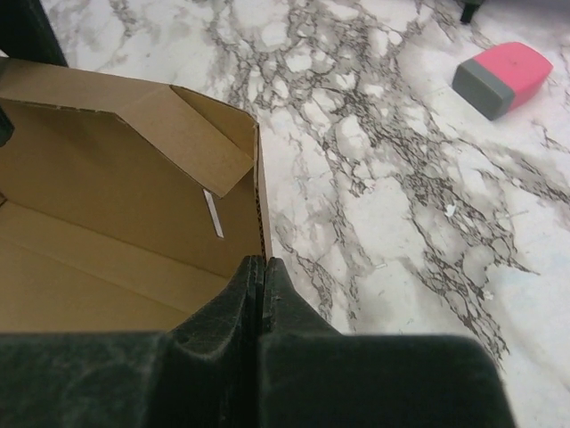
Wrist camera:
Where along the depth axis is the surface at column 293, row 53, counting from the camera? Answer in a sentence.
The distance from the camera to the surface at column 293, row 53 is 32 centimetres.
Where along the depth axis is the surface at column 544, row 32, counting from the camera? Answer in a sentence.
The distance from the camera to the surface at column 544, row 32 is 30 centimetres.
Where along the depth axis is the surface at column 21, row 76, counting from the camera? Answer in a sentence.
The distance from the camera to the surface at column 21, row 76 is 14 centimetres.
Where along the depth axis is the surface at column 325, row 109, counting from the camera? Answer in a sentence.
The distance from the camera to the surface at column 325, row 109 is 29 centimetres.
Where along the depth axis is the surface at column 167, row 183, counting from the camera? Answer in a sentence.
The distance from the camera to the surface at column 167, row 183 is 16 centimetres.
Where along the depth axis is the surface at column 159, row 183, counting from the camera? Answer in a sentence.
The distance from the camera to the surface at column 159, row 183 is 16 centimetres.
